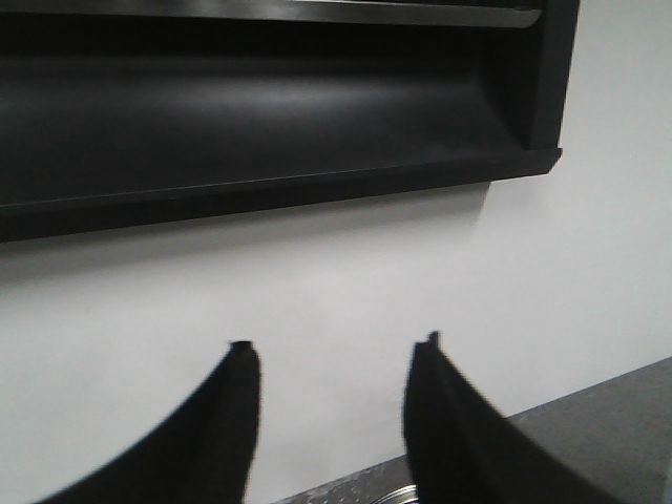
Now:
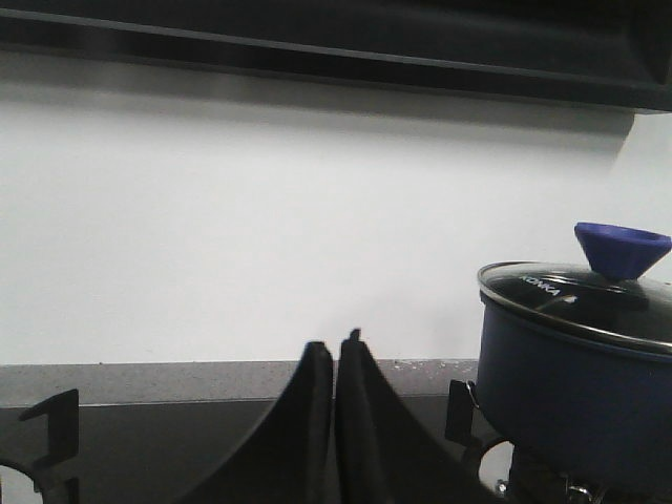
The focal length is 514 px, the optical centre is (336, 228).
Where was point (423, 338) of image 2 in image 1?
[281, 477]
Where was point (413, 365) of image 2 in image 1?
out of view
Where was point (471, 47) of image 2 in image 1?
[280, 141]
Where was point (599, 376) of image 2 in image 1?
out of view
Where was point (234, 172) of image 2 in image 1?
out of view
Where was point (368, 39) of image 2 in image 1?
[111, 163]
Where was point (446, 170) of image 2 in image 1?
[277, 282]
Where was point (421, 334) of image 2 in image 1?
[278, 474]
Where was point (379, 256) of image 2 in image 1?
hidden
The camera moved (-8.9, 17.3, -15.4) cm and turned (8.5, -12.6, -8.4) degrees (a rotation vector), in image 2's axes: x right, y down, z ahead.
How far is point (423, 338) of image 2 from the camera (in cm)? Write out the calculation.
In image 1: (281, 477)
Lens distortion: small
With the camera's turn undone = (281, 477) rotated by (-8.5, 12.6, 8.4) degrees = (350, 573)
Disparity in y = 573 − 338 = 235 px
Pixels from centre = 573 − 228 = 345 px
Depth = (focal length × move down − pixels from centre × move ahead) / disparity = (514 × 17.3 − 345 × (-15.4)) / 235 = (8892.2 − (-5313)) / 235 = 14205.2 / 235 = 60.4 cm
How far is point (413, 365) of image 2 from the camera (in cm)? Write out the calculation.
In image 1: out of view, so can't triangulate
Depth by eye ≈ 59.1 cm
